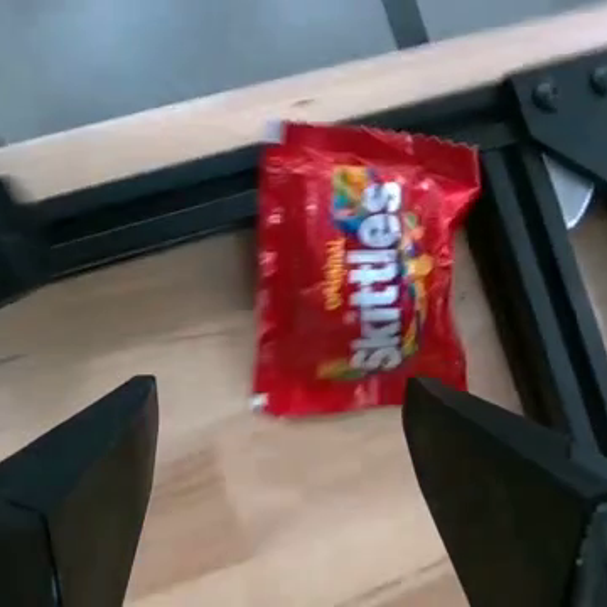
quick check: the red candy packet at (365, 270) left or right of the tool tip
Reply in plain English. From the hand's current position, the red candy packet at (365, 270) is to the right.
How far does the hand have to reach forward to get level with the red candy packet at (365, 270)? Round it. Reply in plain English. The forward distance from the fingertips along the tool axis to the red candy packet at (365, 270) is 5 cm.
